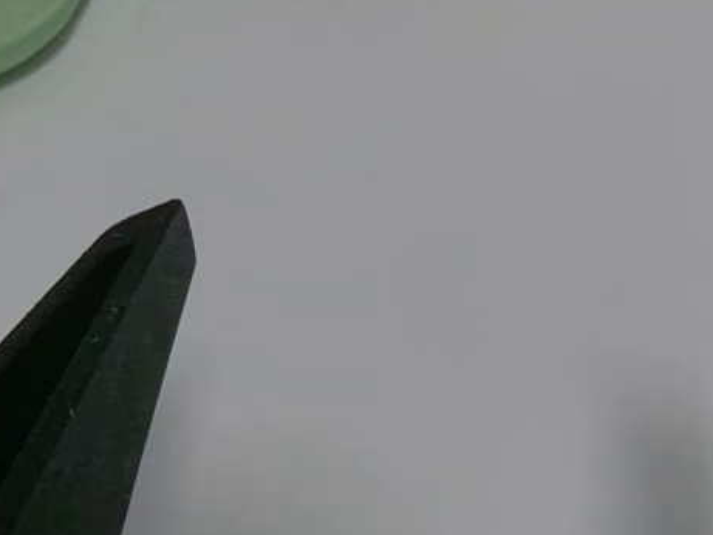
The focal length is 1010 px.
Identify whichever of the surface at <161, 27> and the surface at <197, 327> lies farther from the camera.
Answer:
the surface at <161, 27>
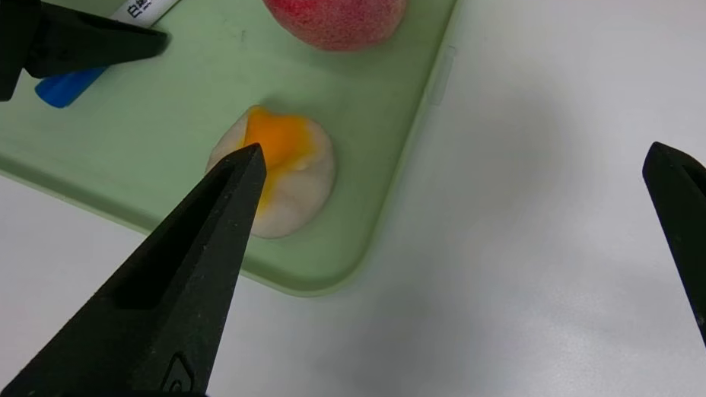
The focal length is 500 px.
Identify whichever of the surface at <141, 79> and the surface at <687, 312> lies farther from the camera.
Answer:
the surface at <141, 79>
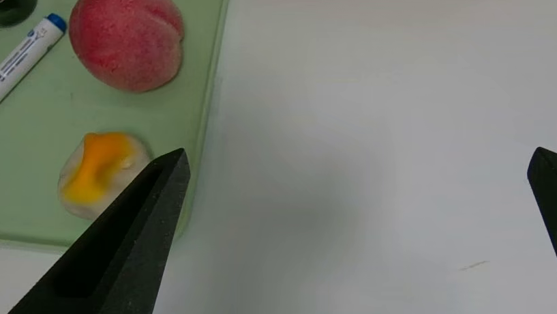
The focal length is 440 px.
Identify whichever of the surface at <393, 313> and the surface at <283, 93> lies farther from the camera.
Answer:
the surface at <283, 93>
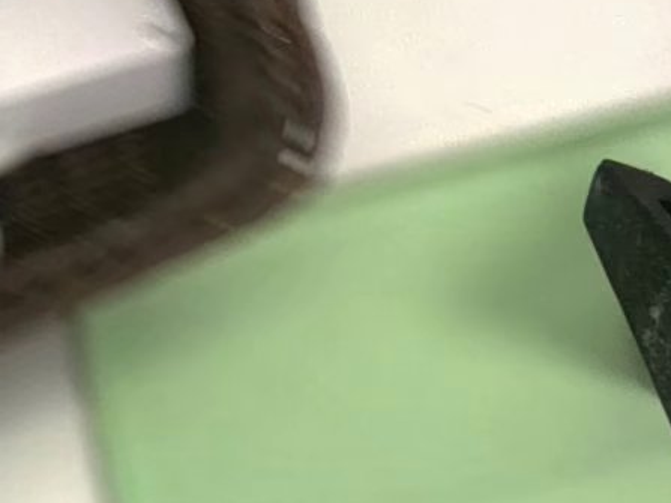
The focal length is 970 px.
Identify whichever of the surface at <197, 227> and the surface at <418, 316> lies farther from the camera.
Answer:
the surface at <418, 316>
